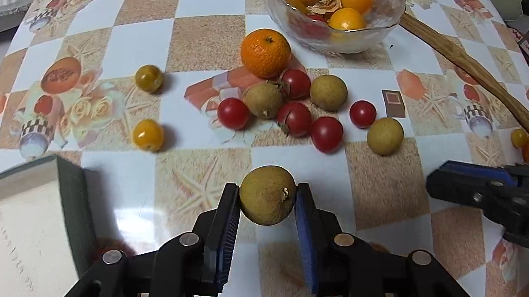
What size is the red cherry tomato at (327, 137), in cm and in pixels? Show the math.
Actual span: about 2.4 cm
Edges: (327, 116), (327, 152)
Span in pixels = 152 - 116 = 36 px
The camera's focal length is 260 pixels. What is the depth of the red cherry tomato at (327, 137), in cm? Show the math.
Depth = focal length * actual span / span in pixels = 260 * 2.4 / 36 = 17.3 cm
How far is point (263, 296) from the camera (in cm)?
13.4
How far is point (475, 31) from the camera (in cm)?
25.9
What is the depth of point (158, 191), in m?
0.156
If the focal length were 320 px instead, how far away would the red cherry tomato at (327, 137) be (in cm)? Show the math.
Depth = focal length * actual span / span in pixels = 320 * 2.4 / 36 = 21.3 cm
